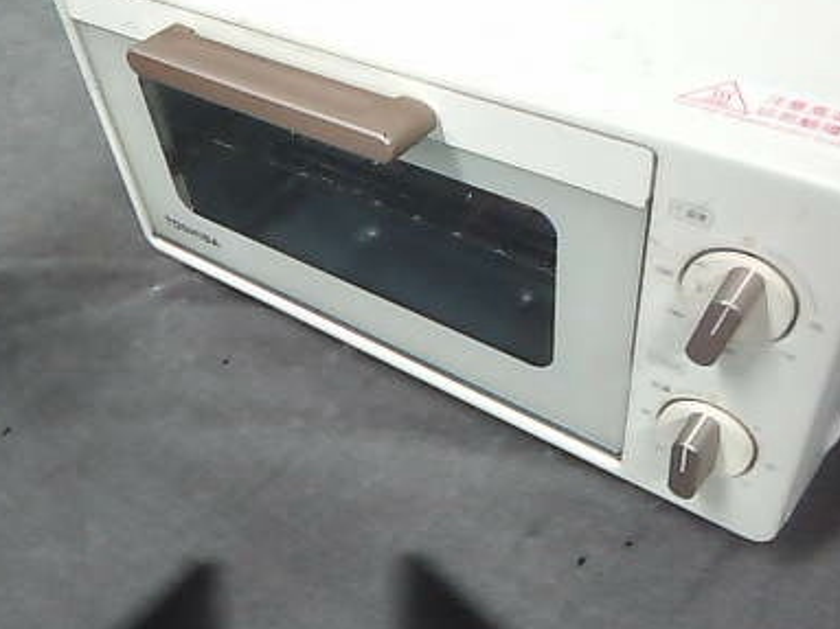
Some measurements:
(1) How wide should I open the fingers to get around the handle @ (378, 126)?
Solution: 2.3 centimetres
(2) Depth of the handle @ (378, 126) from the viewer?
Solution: 34.3 centimetres
